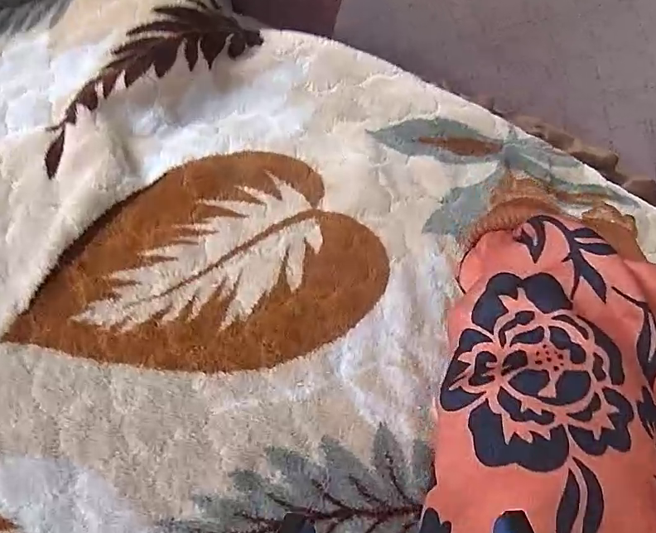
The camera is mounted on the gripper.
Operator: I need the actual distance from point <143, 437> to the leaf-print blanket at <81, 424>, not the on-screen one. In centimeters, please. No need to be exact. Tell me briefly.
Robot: Close to 3 centimeters.
